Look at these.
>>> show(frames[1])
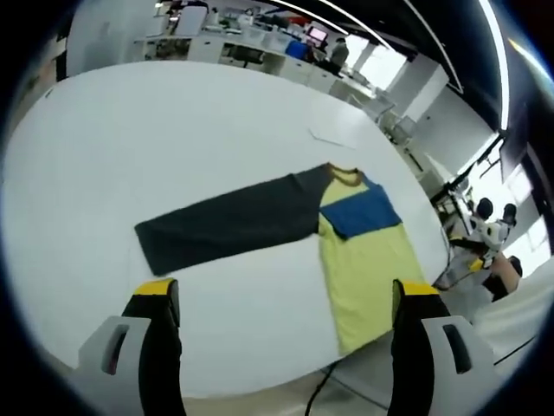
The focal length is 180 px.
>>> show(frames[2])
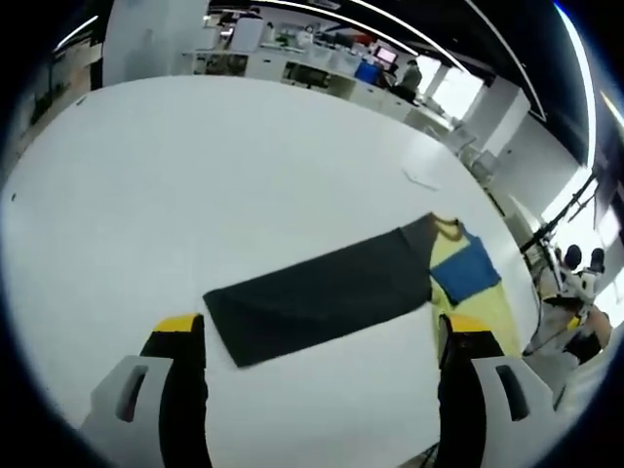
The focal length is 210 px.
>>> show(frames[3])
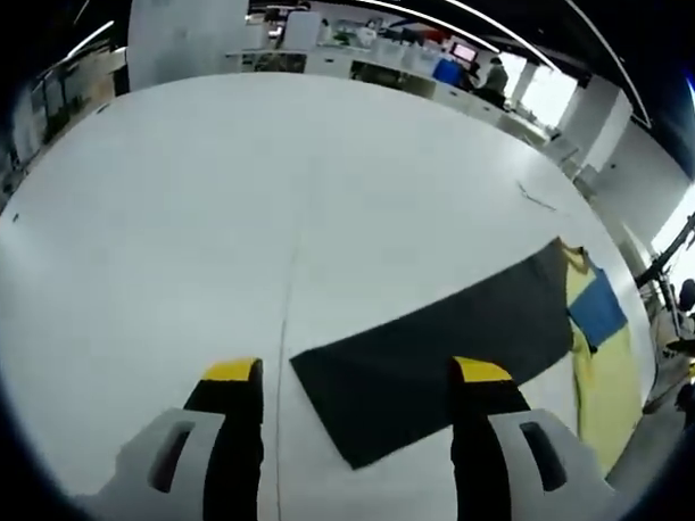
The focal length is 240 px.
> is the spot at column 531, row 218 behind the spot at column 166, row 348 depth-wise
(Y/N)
Y
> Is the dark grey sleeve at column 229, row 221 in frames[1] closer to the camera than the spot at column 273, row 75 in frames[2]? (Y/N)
Y
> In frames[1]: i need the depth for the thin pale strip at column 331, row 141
0.606 m
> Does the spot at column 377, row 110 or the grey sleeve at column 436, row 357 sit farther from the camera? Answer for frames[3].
The spot at column 377, row 110
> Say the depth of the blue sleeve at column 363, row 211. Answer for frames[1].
0.445 m
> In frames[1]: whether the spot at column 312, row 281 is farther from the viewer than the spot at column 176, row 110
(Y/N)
N
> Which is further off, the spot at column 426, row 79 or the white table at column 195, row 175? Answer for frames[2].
The spot at column 426, row 79
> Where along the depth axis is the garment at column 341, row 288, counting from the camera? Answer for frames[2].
0.251 m
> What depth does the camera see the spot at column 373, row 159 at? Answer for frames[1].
0.691 m
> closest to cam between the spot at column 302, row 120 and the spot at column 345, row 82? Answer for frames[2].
The spot at column 302, row 120
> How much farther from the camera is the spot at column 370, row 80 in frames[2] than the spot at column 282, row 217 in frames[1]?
1.548 m
